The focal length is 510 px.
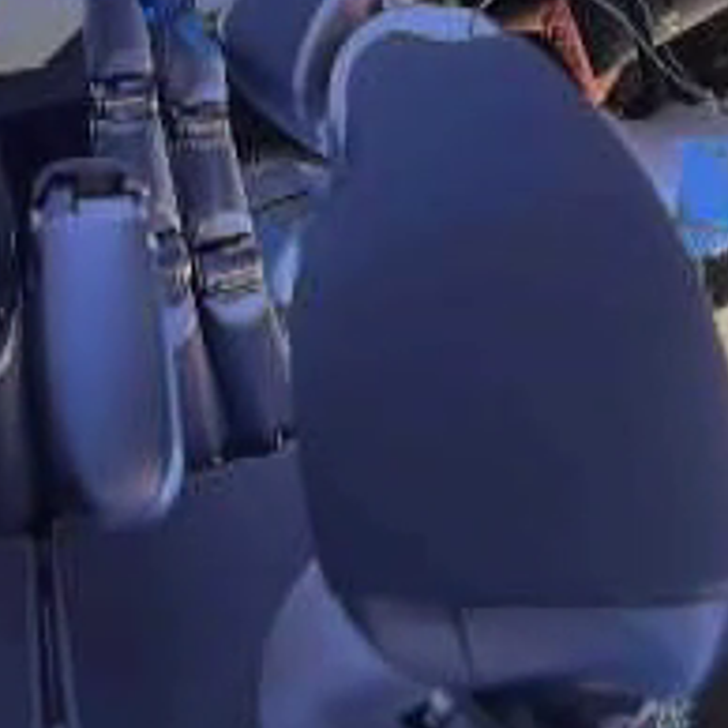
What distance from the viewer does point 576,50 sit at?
4.264 ft

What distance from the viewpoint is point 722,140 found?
0.405m

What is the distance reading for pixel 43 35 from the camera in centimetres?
25.1

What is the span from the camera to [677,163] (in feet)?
1.381

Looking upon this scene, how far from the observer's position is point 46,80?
1.109 feet
